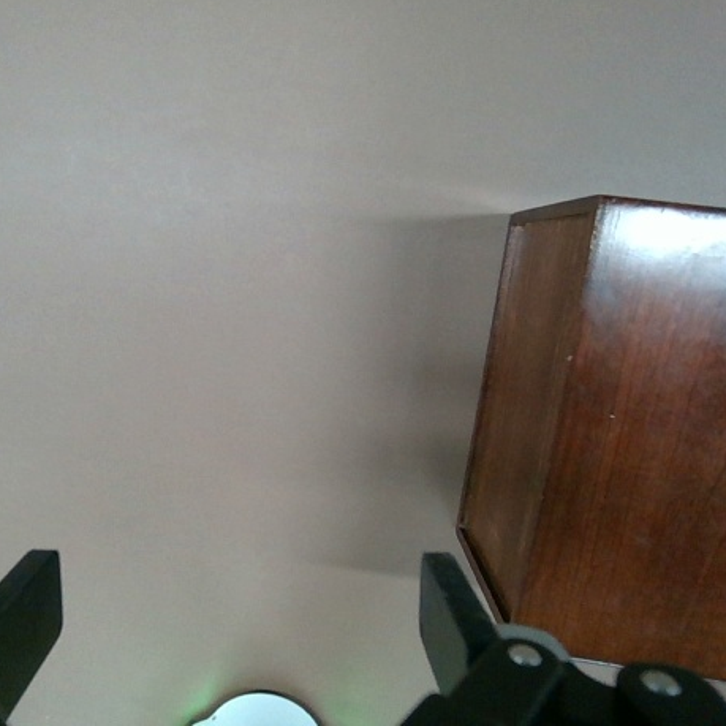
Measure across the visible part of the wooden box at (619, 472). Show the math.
Physical size ≈ 34.5 cm
Endpoints: (619, 198), (619, 661)
Apparent size = 661 - 198 = 463 px
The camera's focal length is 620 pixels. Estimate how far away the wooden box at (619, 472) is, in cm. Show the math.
Depth = focal length * physical size / apparent size = 620 * 34.5 / 463 = 46.2 cm
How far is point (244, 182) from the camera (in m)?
0.64
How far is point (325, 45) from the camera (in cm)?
61.1
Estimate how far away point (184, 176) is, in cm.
64.3
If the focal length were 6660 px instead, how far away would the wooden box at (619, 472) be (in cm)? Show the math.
Depth = focal length * physical size / apparent size = 6660 * 34.5 / 463 = 496.3 cm
